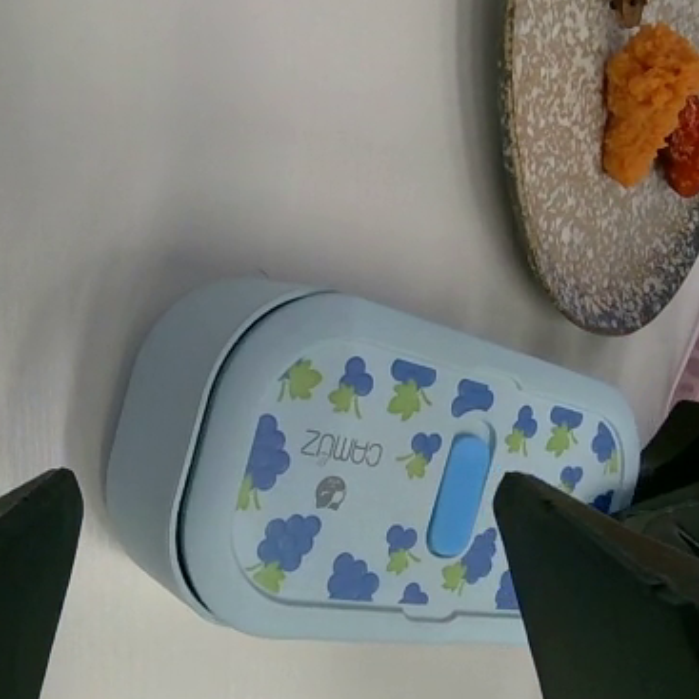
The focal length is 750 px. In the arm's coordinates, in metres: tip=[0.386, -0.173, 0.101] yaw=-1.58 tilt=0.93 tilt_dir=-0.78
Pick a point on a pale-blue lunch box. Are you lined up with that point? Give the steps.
Pale-blue lunch box: pixel (319, 444)
Where the gripper would land if lowered vertically: (81, 403)
Gap right in the picture ≈ 0.046 m
Gap up in the picture ≈ -0.009 m
Picture right, in the arm's axes = (cos(yaw), sin(yaw)) = (cos(-1.58), sin(-1.58)) = (-0.009, -1.000)
Picture up, in the arm's axes = (-sin(yaw), cos(yaw)) = (1.000, -0.009)
Move = gap right * picture right + gap up * picture up = 0.046 * (-0.009, -1.000) + (-0.009) * (1.000, -0.009) = (-0.009, -0.046) m
Target = tip + move = (0.386, -0.173) + (-0.009, -0.046) = (0.377, -0.219) m
Distance to move = sqrt((-0.009)^2 + (-0.046)^2) = 0.047 m
Lined up (within 0.02 m)? 0.047 >= 0.02, so no
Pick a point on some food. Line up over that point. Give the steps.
Food: pixel (656, 73)
Where the gripper would land if lowered vertically: (81, 403)
Gap right in the picture ≈ 0.265 m
Gap up in the picture ≈ 0.116 m
Picture right, in the arm's axes = (cos(yaw), sin(yaw)) = (cos(-1.58), sin(-1.58)) = (-0.009, -1.000)
Picture up, in the arm's axes = (-sin(yaw), cos(yaw)) = (1.000, -0.009)
Move = gap right * picture right + gap up * picture up = 0.265 * (-0.009, -1.000) + 0.116 * (1.000, -0.009) = (0.114, -0.266) m
Target = tip + move = (0.386, -0.173) + (0.114, -0.266) = (0.500, -0.439) m
Distance to move = sqrt(0.114^2 + (-0.266)^2) = 0.289 m
Lined up already (within 0.02 m)? 0.289 >= 0.02, so no
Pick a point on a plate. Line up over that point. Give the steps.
Plate: pixel (614, 250)
Where the gripper would land if lowered vertically: (81, 403)
Gap right in the picture ≈ 0.306 m
Gap up in the picture ≈ 0.035 m
Picture right, in the arm's axes = (cos(yaw), sin(yaw)) = (cos(-1.58), sin(-1.58)) = (-0.009, -1.000)
Picture up, in the arm's axes = (-sin(yaw), cos(yaw)) = (1.000, -0.009)
Move = gap right * picture right + gap up * picture up = 0.306 * (-0.009, -1.000) + 0.035 * (1.000, -0.009) = (0.032, -0.306) m
Target = tip + move = (0.386, -0.173) + (0.032, -0.306) = (0.418, -0.479) m
Distance to move = sqrt(0.032^2 + (-0.306)^2) = 0.308 m
Lined up already (within 0.02 m)? 0.308 >= 0.02, so no
